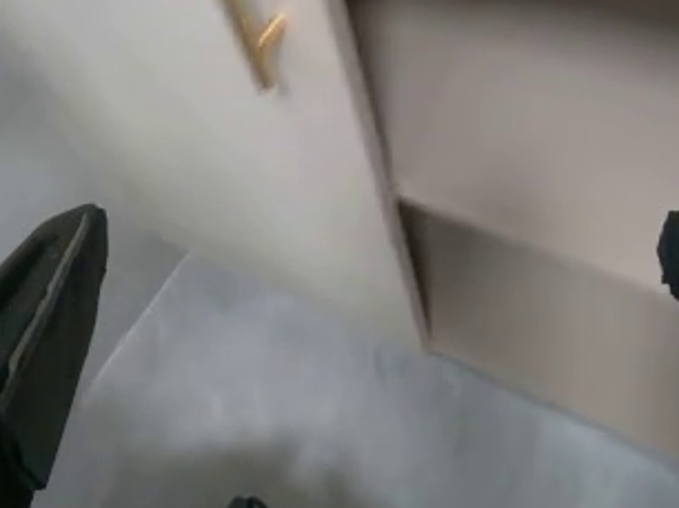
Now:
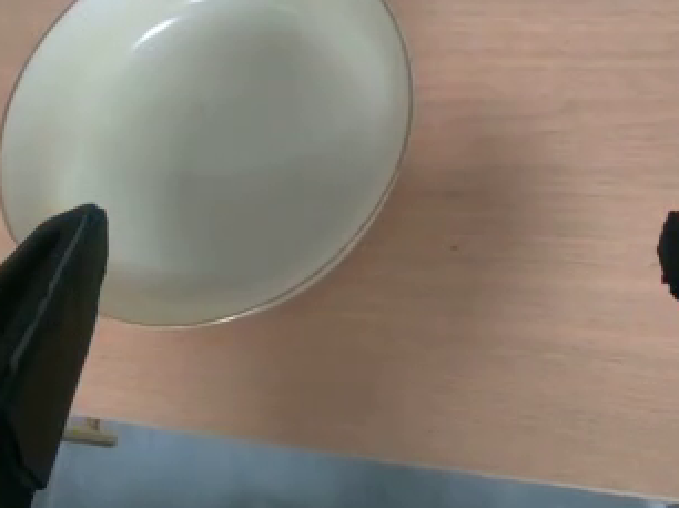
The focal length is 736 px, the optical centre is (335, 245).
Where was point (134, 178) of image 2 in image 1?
out of view
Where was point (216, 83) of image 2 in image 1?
out of view
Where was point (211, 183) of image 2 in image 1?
out of view
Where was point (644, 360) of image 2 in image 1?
out of view
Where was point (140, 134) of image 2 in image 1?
out of view
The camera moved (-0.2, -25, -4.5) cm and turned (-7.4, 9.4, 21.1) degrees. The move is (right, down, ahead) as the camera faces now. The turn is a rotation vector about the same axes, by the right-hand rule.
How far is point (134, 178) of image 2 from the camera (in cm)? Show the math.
Same point in image 1: out of view, so can't triangulate
Depth by eye ≈ 26.4 cm
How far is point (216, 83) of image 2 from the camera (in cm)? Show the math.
Same point in image 1: out of view, so can't triangulate
Depth by eye ≈ 27.5 cm
